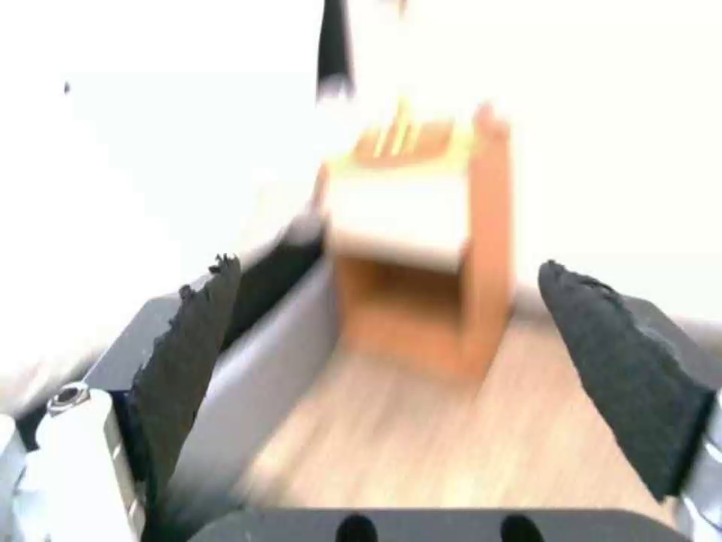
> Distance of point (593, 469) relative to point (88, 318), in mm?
Around 908 millimetres.
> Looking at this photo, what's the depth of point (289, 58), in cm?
Around 100.0 centimetres.
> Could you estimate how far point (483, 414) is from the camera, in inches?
Around 32.5 inches.
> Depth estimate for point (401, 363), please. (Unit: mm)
Around 1001 millimetres.
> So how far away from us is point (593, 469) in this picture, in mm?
Around 690 millimetres.
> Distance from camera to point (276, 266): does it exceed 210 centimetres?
No.
